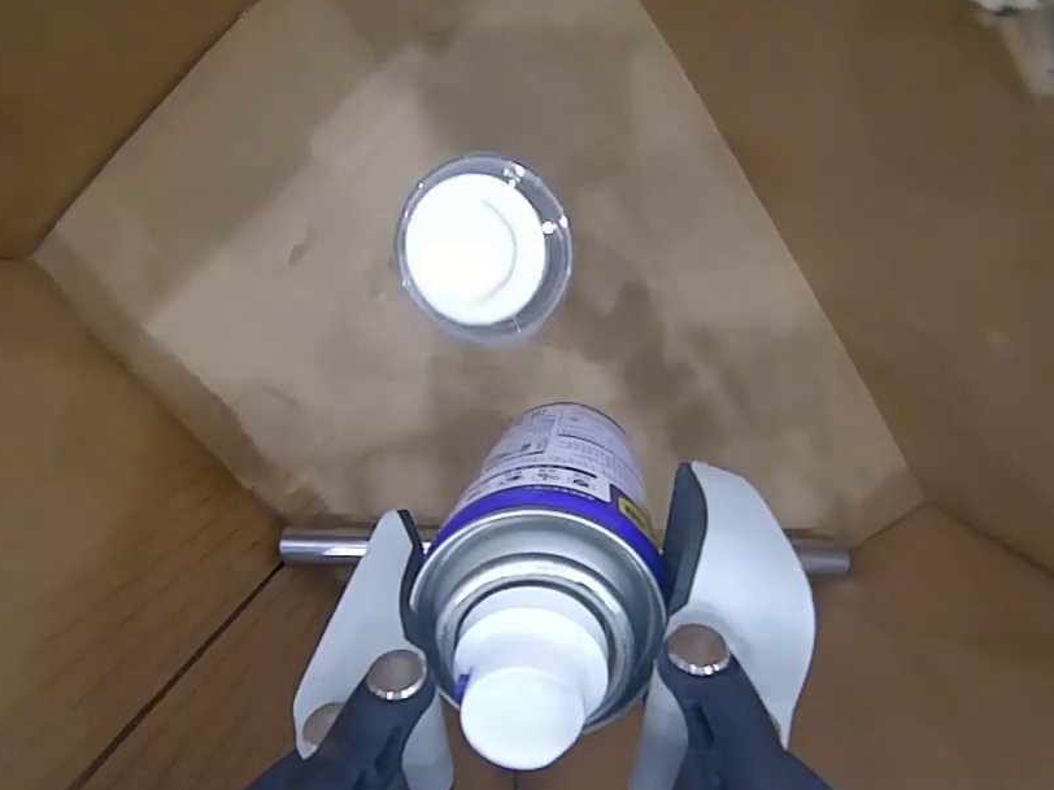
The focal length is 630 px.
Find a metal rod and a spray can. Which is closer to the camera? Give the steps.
Metal rod: pixel (823, 557), depth ≈ 24.8 cm
Spray can: pixel (540, 580), depth ≈ 9.3 cm
Depths: 9.3 < 24.8
Closer to the camera: spray can
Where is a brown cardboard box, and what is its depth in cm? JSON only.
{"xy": [863, 275], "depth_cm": 18.2}
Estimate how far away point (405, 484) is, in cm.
24.6
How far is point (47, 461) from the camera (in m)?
0.180
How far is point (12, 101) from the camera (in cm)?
15.2
